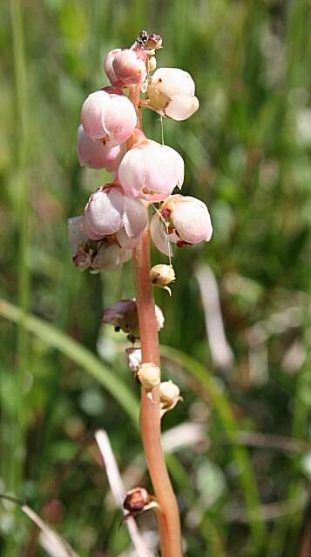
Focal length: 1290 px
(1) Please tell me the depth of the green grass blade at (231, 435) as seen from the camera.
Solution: 19.1 centimetres
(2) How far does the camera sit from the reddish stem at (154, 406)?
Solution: 13.5 centimetres
